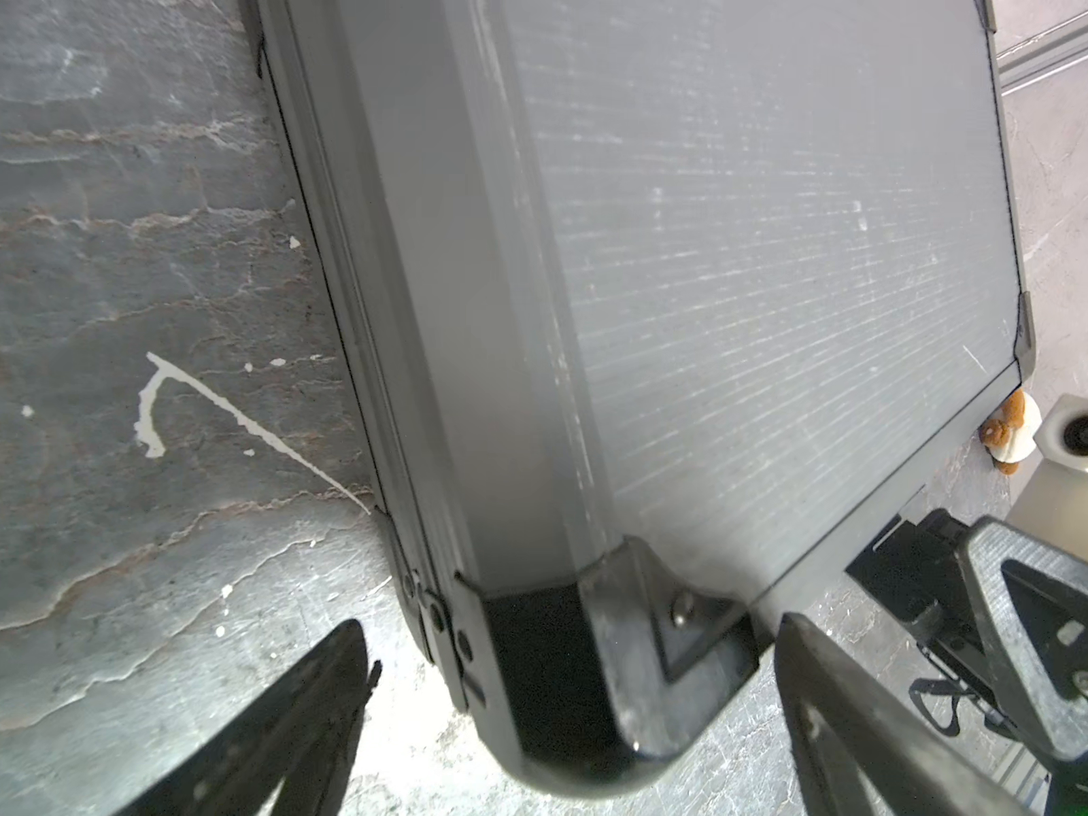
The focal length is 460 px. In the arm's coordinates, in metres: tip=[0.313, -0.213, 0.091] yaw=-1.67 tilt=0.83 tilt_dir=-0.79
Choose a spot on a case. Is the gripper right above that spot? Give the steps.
Case: pixel (662, 222)
Spot straight below the gripper: (571, 652)
Error right in the image ≈ 0.001 m
Error up in the image ≈ 0.078 m
Image right, in the arm's axes = (cos(yaw), sin(yaw)) = (cos(-1.67), sin(-1.67)) = (-0.099, -0.995)
Image up, in the arm's axes = (-sin(yaw), cos(yaw)) = (0.995, -0.099)
Move = error right · image right + error up · image up = 0.001 · (-0.099, -0.995) + 0.078 · (0.995, -0.099) = (0.078, -0.009) m
Goal = tip + move = (0.313, -0.213) + (0.078, -0.009) = (0.391, -0.222) m
Distance to move = √(0.078² + (-0.009)²) = 0.079 m
Lined up (within 0.02 m)? 0.079 ≥ 0.02, so no
